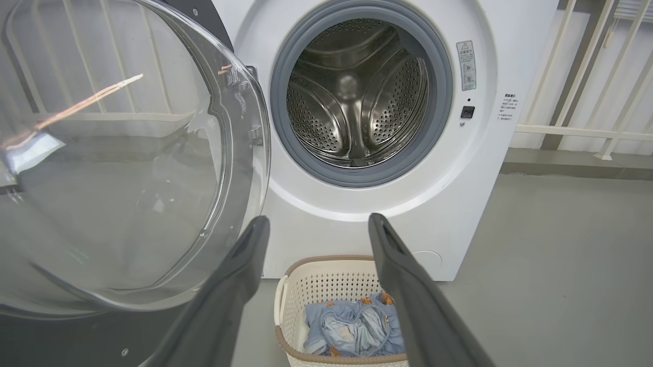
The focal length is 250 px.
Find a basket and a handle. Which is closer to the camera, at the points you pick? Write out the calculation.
Basket: pixel (325, 278), depth: about 56.6 cm
Handle: pixel (279, 293), depth: about 44.8 cm
Depths: 44.8 < 56.6
Answer: handle
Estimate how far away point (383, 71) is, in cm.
62.6
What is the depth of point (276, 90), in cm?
42.4
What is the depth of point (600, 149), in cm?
130.5
